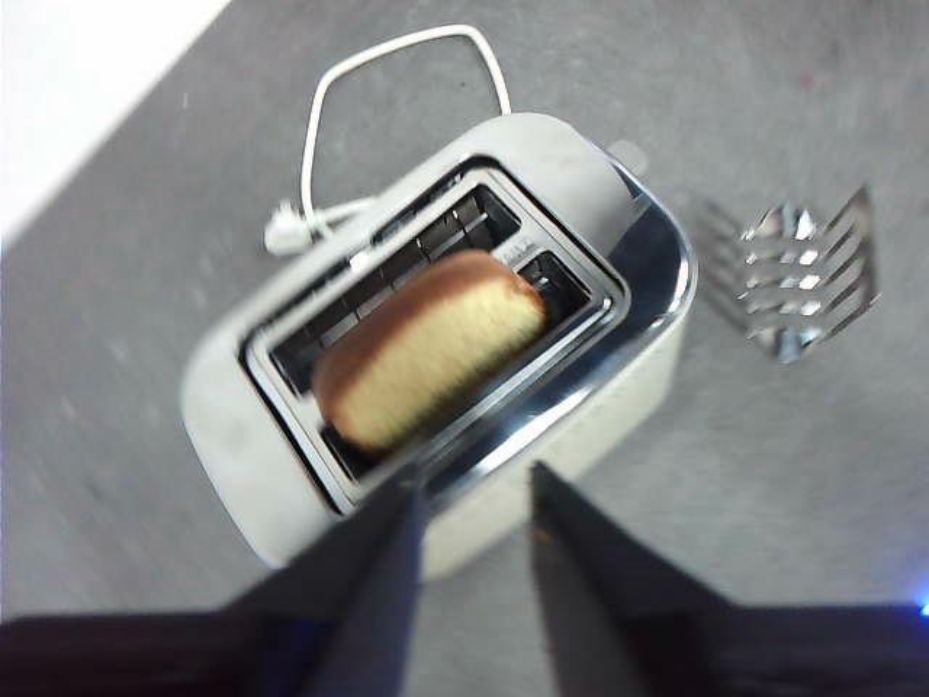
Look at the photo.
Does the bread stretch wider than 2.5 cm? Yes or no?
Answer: yes
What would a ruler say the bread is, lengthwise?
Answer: 10.6 cm
